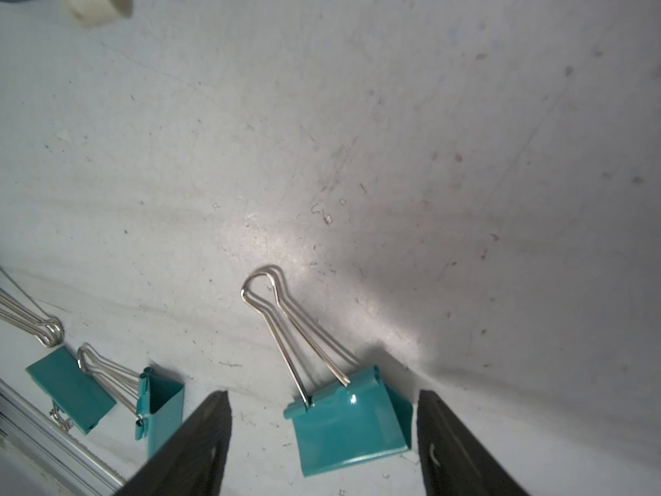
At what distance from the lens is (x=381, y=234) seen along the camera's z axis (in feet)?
0.313

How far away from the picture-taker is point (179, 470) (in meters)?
0.062

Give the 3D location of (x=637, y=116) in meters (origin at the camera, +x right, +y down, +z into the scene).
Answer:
(0.074, -0.030, 0.069)

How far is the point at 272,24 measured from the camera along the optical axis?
8.5 cm

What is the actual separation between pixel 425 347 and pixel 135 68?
0.478 feet

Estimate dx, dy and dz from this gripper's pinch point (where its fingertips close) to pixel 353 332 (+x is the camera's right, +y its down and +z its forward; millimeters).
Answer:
(11, -20, 15)

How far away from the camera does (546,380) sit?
94 mm

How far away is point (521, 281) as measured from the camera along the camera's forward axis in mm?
87

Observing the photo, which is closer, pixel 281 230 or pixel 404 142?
pixel 404 142

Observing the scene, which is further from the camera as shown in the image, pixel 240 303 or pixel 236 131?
pixel 240 303

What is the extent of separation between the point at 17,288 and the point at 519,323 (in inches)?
10.72

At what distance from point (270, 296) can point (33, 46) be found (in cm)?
13.9

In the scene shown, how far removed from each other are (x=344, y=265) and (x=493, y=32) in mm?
75

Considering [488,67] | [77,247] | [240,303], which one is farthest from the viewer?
[77,247]

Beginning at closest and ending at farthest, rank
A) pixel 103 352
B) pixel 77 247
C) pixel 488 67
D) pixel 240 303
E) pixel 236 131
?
1. pixel 488 67
2. pixel 236 131
3. pixel 240 303
4. pixel 77 247
5. pixel 103 352

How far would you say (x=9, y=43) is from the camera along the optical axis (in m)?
0.116

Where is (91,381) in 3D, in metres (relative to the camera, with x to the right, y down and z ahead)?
(-0.154, 0.080, 0.176)

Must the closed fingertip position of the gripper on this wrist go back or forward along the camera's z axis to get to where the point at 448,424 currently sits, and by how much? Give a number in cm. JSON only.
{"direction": "back", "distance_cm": 1.8}

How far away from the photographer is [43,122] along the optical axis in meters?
0.124

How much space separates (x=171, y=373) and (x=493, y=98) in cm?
18.3

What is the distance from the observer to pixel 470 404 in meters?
0.105

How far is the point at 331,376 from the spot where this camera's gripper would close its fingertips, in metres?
0.025

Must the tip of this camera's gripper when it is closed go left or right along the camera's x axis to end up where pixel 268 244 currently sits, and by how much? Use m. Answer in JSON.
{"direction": "left", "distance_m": 0.023}

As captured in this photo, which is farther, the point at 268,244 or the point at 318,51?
the point at 268,244

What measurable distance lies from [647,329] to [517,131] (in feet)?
0.215

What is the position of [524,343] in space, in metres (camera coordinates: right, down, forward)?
(0.064, 0.029, 0.093)

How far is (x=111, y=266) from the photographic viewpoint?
13.9cm
